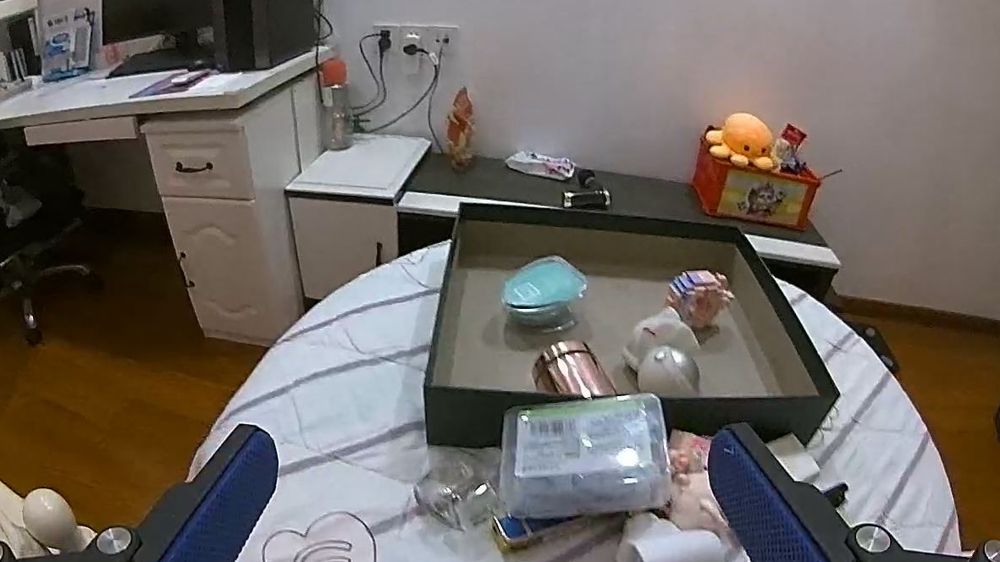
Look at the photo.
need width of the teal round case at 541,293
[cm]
about 5.6 cm

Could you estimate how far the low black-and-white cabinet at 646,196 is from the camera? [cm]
about 137.8 cm

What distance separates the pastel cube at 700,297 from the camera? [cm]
about 40.3 cm

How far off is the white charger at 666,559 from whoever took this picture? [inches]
about 8.3 in

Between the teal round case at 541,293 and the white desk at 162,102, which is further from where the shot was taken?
the white desk

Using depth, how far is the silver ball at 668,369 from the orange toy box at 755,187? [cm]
about 113.9 cm

